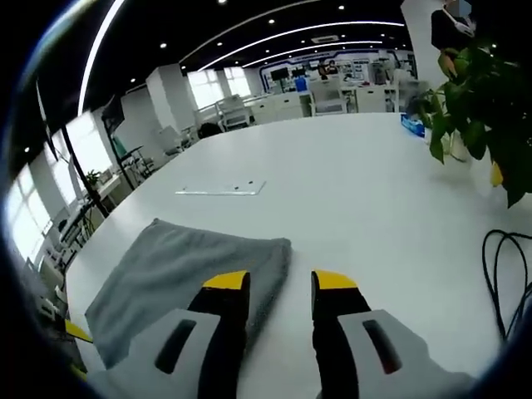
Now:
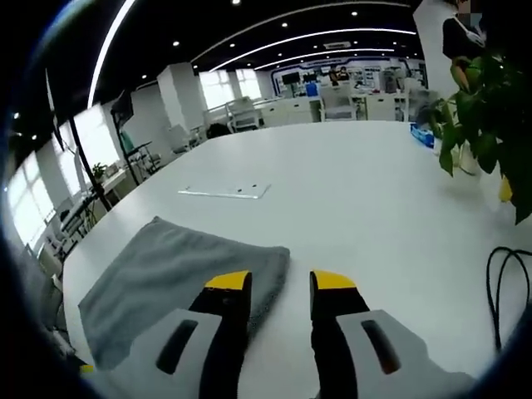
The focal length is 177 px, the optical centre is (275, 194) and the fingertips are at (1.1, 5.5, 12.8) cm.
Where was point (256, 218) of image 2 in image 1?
[256, 213]
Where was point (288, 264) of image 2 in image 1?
[290, 256]
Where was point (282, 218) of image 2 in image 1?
[281, 212]
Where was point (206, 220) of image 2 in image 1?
[207, 219]
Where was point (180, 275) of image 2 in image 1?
[184, 275]
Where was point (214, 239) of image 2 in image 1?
[216, 237]
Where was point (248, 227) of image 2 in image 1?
[249, 222]
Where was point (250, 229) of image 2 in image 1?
[251, 225]
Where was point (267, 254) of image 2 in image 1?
[270, 247]
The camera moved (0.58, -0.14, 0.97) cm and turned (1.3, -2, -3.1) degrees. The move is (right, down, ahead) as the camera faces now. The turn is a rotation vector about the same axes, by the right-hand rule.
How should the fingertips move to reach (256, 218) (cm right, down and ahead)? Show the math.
Same point in image 1: (256, 213)
Lens distortion: small
With the camera's turn undone = (256, 213) rotated by (-1.3, 2, 3.1) degrees = (261, 216)
Disparity in x = 261 - 256 = 5 px, too small to triangulate
Depth ~ 29.2 cm
Right of the camera = (x - centre x) * depth / focal length = (256 - 275) * 29.2 / 177 = -3.1 cm
Down from the camera = (y - centre y) * depth / focal length = (218 - 194) * 29.2 / 177 = 4.0 cm
From the fingertips = (right, down, depth) - fingertips = (-3.1, 4.0, 29.2) - (1.1, 5.5, 12.8) = (-4.2, -1.5, 16.4) cm
Is that point where the fingertips would close? no
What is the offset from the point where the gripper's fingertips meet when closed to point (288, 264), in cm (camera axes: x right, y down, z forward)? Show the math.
Same point in image 1: (290, 256)
Lens distortion: small
With the camera's turn undone = (290, 256) rotated by (-1.3, 2, 3.1) degrees = (293, 262)
Disparity in x = 293 - 288 = 5 px, too small to triangulate
Depth ~ 20.3 cm
Right of the camera ~ 1.6 cm
Down from the camera ~ 8.4 cm
From the fingertips = (right, down, depth) - fingertips = (1.6, 8.4, 20.3) - (1.1, 5.5, 12.8) = (0.5, 2.9, 7.5) cm
Is that point where the fingertips would close? no
